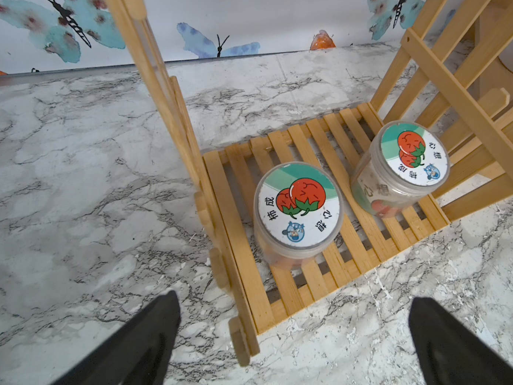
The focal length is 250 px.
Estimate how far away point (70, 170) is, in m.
0.314
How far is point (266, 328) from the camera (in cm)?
25.3
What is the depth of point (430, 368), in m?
0.082
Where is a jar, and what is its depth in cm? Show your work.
Position in the image: (402, 169)
Edges: (371, 213), (429, 132)
Size in the image = √((429 - 371)² + (213 - 132)²) = 100 px
Actual size ≈ 11.1 cm
Distance = focal length × actual size / size in the image = 250 × 11.1 / 100 = 27.8 cm
